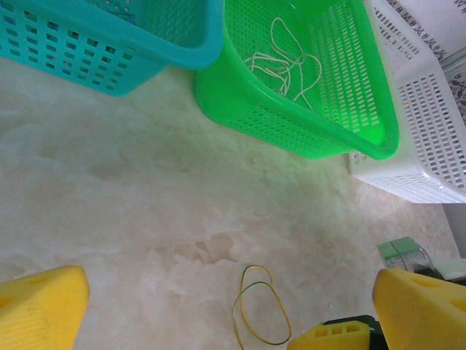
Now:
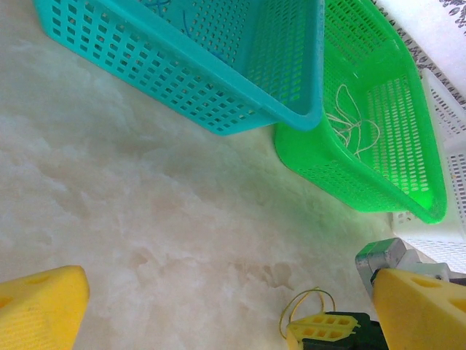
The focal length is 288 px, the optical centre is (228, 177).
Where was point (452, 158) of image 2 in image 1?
[407, 86]
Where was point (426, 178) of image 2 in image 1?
[376, 110]
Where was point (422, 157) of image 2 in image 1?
[370, 87]
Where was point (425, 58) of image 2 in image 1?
out of view
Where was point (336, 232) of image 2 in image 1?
[284, 186]
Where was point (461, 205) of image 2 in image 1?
[420, 134]
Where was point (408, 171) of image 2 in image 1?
[358, 106]
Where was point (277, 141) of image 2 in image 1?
[197, 92]
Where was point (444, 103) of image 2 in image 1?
[392, 25]
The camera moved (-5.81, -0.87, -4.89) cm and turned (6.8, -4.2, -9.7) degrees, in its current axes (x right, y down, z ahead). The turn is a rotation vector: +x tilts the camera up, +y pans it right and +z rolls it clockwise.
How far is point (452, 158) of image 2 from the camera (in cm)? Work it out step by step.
Match in image 1: (407, 86)
Lens distortion: small
Corrected for the turn = (407, 86) rotated by (-6.8, 4.2, 9.7) degrees = (443, 152)
Shift in x = 443 − 452 = -9 px, too small to triangulate
Depth by eye ≈ 63.2 cm
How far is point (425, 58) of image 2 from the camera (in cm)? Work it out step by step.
Match in image 1: out of view, so can't triangulate
Depth by eye ≈ 57.1 cm
